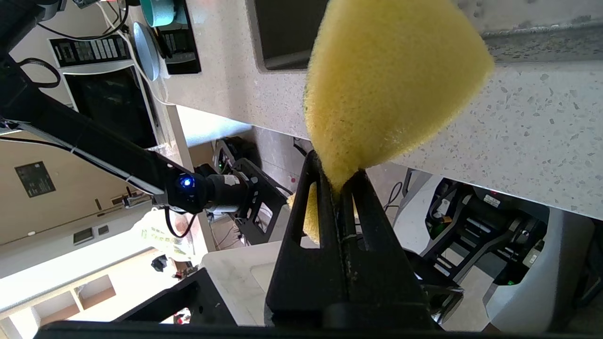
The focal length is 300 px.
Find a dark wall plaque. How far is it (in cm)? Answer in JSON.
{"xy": [35, 179], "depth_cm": 273.2}
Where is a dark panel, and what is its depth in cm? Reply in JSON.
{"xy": [89, 47], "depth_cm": 114.5}
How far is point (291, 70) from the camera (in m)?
0.47
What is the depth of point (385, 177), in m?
1.58
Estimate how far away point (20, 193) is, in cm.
269.5
